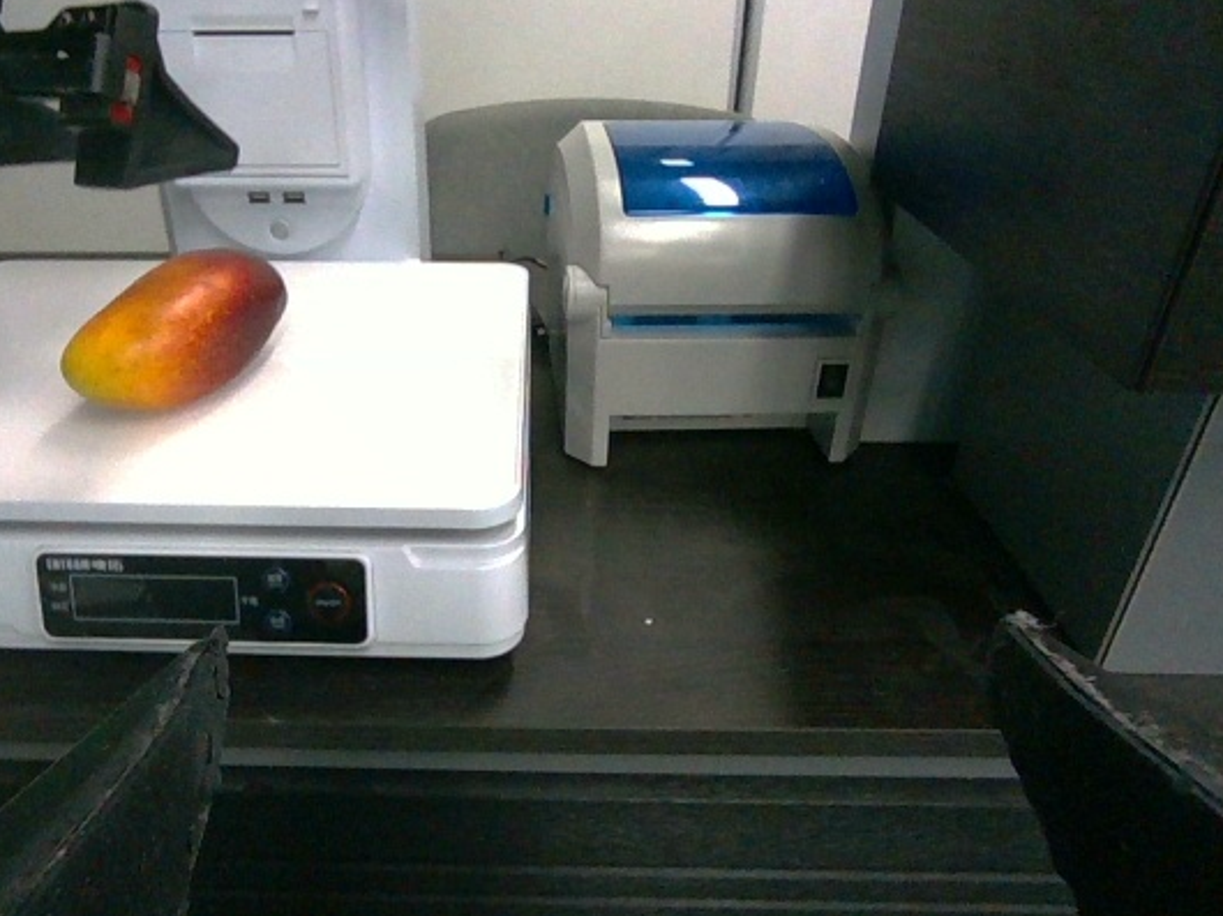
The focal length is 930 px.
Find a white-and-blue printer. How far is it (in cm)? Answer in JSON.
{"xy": [714, 284], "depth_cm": 48.8}
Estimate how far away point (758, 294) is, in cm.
49.1
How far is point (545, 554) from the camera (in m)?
0.476
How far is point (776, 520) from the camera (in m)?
0.502
